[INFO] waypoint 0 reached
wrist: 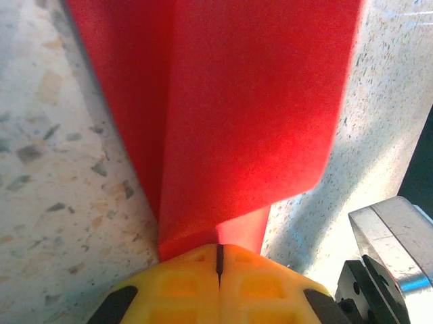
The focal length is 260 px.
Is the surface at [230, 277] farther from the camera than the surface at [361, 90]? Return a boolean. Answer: False
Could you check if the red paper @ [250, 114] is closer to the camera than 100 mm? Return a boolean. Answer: True
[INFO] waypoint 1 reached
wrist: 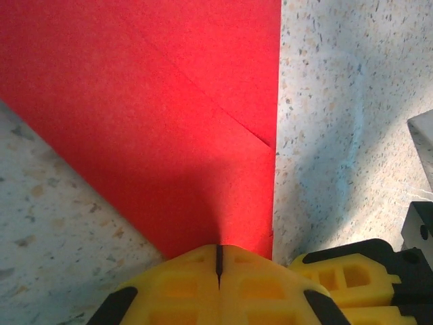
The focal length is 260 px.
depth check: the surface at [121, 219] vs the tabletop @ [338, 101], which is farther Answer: The tabletop @ [338, 101] sits farther back.
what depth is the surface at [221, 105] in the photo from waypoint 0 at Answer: It's about 63 mm away.
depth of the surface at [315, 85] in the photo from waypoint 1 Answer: 107 mm from the camera.
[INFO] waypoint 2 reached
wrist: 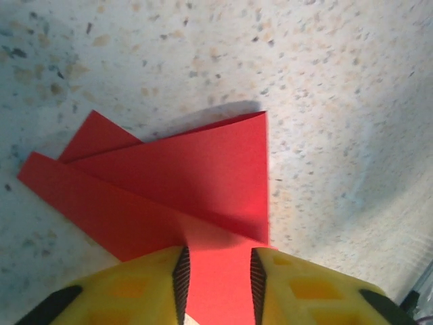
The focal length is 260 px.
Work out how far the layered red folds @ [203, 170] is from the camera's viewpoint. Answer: Around 94 mm.
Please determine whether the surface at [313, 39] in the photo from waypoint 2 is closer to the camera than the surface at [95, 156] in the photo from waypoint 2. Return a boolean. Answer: False
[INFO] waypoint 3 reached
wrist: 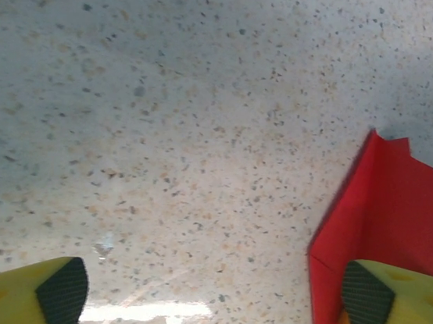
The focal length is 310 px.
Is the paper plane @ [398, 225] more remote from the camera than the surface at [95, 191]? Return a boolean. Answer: True
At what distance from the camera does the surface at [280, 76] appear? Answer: Estimated at 170 mm.
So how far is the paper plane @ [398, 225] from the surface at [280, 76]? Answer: roughly 122 mm
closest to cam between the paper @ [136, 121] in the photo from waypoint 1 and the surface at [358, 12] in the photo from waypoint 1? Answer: The paper @ [136, 121] in the photo from waypoint 1 is closest.
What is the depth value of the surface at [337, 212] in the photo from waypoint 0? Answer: Roughly 209 mm from the viewpoint.
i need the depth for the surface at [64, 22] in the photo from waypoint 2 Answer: The surface at [64, 22] in the photo from waypoint 2 sits about 61 mm away.
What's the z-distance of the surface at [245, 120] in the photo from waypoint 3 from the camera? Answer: It's roughly 163 mm from the lens.
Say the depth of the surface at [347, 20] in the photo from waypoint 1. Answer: It's 109 mm away.
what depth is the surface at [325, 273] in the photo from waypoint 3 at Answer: About 202 mm.
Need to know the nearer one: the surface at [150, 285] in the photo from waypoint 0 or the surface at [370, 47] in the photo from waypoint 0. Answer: The surface at [150, 285] in the photo from waypoint 0 is in front.
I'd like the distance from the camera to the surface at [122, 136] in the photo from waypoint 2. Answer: It's roughly 76 mm from the lens.
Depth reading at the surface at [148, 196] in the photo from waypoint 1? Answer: That's 70 mm.
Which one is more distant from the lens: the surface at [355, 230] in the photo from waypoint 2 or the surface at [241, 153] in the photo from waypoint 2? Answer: The more distant is the surface at [355, 230] in the photo from waypoint 2.
